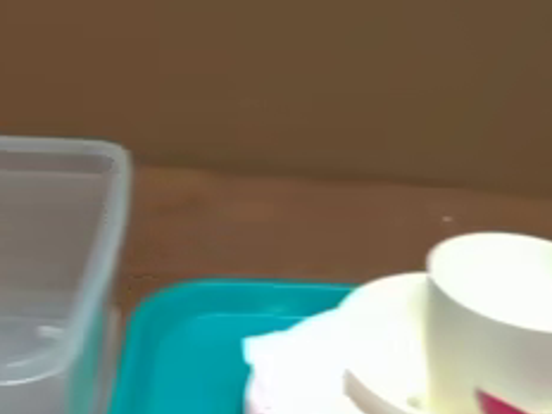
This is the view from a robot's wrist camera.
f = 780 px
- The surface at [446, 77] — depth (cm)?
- 59.4cm.
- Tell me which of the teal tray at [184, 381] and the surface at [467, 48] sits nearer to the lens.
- The teal tray at [184, 381].
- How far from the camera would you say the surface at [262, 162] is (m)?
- 0.626m.
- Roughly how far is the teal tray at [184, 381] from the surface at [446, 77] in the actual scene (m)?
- 0.333m.
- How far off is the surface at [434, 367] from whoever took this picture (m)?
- 0.311m.
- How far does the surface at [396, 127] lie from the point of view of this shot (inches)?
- 24.0in.
